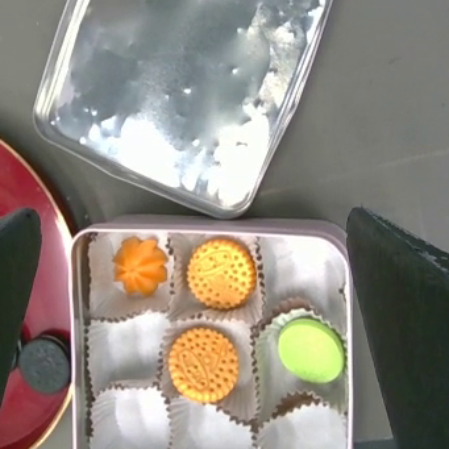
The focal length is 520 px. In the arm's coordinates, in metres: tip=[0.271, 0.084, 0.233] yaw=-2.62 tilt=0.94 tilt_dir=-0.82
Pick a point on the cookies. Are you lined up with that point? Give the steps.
Cookies: pixel (204, 360)
Where the gripper would land, going straight down: (288, 189)
Gap right in the picture ≈ -0.052 m
Gap up in the picture ≈ -0.114 m
Picture right, in the arm's axes = (cos(yaw), sin(yaw)) = (cos(-2.62), sin(-2.62)) = (-0.867, -0.498)
Picture up, in the arm's axes = (-sin(yaw), cos(yaw)) = (0.498, -0.867)
Move = gap right * picture right + gap up * picture up = -0.052 * (-0.867, -0.498) + (-0.114) * (0.498, -0.867) = (-0.012, 0.125) m
Goal = tip + move = (0.271, 0.084) + (-0.012, 0.125) = (0.259, 0.209) m
Distance to move = sqrt((-0.012)^2 + 0.125^2) = 0.126 m
Lined up (within 0.02 m)? 0.126 >= 0.02, so no
